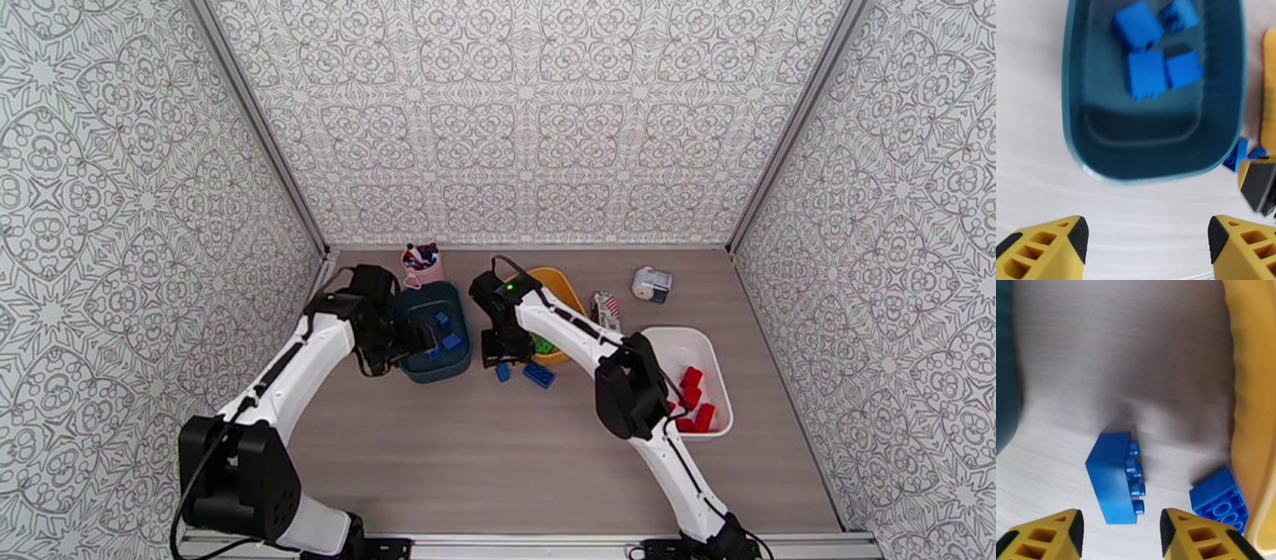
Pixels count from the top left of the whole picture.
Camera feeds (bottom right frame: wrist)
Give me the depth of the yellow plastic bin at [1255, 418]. 63 millimetres
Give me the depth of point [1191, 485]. 127 millimetres
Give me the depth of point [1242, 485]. 77 millimetres
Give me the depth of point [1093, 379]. 104 millimetres
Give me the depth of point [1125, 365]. 100 millimetres
